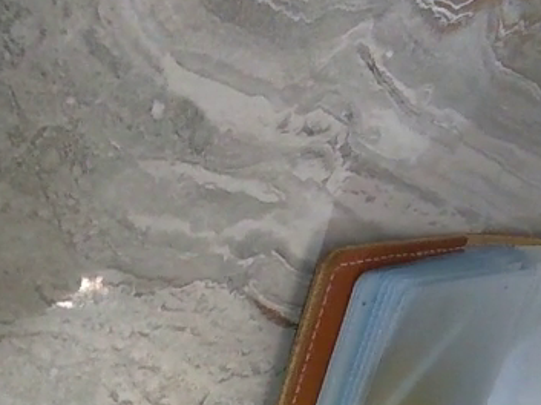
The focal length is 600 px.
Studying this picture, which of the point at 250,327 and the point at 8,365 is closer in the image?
the point at 8,365

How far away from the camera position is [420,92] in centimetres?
13.8

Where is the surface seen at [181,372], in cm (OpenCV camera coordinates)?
(-1.9, 3.6, 12.5)

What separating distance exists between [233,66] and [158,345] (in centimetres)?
5.6

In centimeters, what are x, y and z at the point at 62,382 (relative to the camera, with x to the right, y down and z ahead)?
(-3.9, 3.3, 10.7)

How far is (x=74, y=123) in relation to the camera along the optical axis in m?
0.092

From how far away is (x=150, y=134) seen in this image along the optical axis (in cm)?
10.0

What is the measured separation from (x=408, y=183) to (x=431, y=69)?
0.088ft

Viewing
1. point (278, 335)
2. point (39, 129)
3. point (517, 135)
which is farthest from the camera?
point (517, 135)

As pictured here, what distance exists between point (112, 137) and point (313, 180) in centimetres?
4.7

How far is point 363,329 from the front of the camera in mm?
143

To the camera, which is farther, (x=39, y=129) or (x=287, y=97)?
(x=287, y=97)

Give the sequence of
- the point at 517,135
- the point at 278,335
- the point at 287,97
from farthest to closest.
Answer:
the point at 517,135 > the point at 278,335 > the point at 287,97

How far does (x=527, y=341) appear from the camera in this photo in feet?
0.673

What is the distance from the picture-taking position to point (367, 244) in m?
0.147

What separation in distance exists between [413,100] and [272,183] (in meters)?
0.040

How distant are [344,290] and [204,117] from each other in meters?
0.057

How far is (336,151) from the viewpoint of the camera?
5.06 inches

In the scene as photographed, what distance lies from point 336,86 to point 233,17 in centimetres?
2.9

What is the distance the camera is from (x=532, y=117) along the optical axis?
170 millimetres

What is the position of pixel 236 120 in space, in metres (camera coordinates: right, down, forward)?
(-0.006, -0.015, 0.110)

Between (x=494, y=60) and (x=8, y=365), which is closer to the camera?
(x=8, y=365)

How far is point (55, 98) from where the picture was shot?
8.8cm
